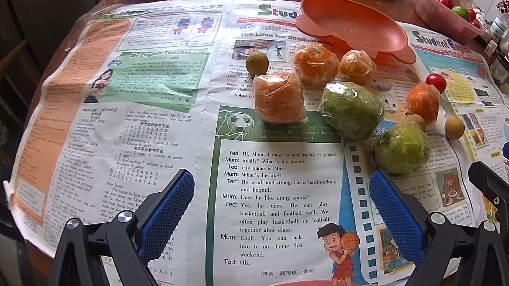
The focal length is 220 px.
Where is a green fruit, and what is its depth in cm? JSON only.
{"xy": [351, 109], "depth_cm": 15.3}
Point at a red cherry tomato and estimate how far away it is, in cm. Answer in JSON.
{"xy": [437, 80], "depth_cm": 21.4}
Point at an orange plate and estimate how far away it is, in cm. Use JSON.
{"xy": [343, 23], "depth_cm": 28.7}
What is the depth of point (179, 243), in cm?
11.2
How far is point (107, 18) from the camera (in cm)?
24.5
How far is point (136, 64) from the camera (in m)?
0.204
